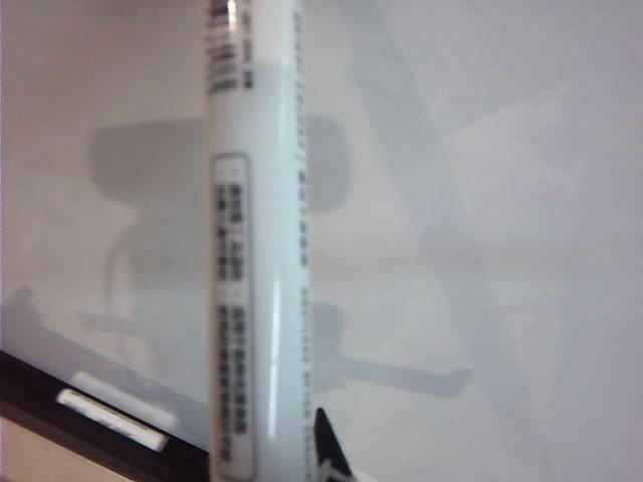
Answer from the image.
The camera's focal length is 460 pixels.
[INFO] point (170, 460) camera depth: 16.8 inches
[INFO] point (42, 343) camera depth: 16.9 inches
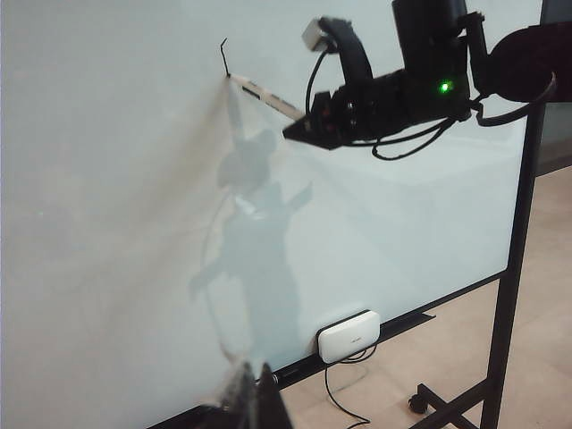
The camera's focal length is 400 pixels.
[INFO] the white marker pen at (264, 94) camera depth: 20.3 inches
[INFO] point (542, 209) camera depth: 121.4 inches
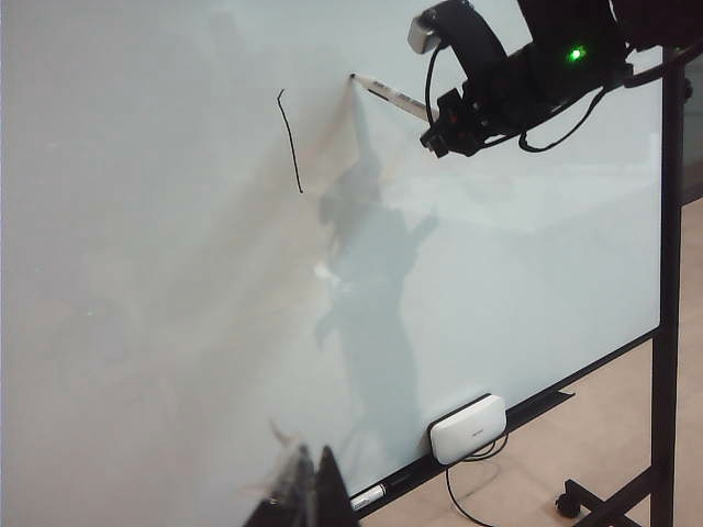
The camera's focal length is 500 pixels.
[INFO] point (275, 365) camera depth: 23.1 inches
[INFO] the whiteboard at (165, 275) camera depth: 19.9 inches
